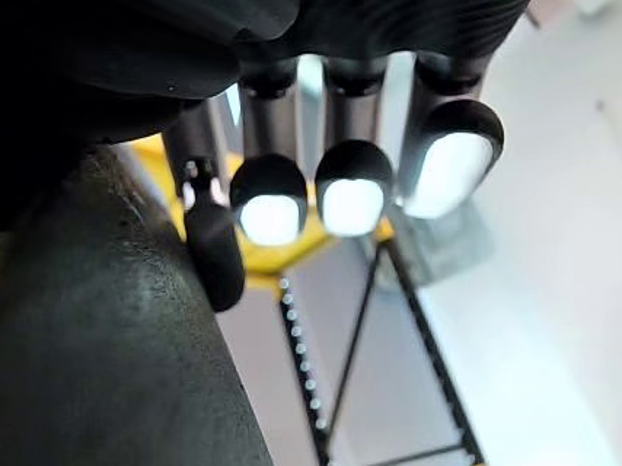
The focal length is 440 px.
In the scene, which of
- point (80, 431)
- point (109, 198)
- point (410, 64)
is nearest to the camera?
point (80, 431)

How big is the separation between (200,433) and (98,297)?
2.4cm

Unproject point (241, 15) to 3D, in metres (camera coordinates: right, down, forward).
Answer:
(-0.010, -0.030, 0.060)

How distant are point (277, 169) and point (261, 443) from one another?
68mm

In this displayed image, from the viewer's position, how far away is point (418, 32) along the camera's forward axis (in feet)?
0.272

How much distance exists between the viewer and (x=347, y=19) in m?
0.081

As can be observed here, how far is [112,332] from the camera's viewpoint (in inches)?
2.30

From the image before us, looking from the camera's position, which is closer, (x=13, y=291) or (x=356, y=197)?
(x=13, y=291)

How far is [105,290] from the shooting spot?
0.201ft

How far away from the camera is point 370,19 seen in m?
0.080

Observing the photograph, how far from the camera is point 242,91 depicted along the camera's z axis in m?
0.113

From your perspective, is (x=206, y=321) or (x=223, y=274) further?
(x=223, y=274)

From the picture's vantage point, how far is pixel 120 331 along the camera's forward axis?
59 mm

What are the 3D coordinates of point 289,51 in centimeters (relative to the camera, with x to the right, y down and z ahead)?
(-0.5, -3.9, 9.4)

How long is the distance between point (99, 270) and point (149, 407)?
0.068 ft

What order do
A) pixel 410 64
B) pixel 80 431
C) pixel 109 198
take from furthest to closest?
pixel 410 64
pixel 109 198
pixel 80 431

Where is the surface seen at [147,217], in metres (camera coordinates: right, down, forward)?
(-0.031, -0.003, 0.083)

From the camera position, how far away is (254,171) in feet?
0.383

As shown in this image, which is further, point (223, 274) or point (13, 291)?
point (223, 274)

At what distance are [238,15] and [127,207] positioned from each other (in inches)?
1.51

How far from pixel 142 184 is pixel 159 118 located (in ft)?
0.081

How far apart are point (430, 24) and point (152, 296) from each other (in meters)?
0.067

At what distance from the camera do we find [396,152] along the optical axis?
135 mm
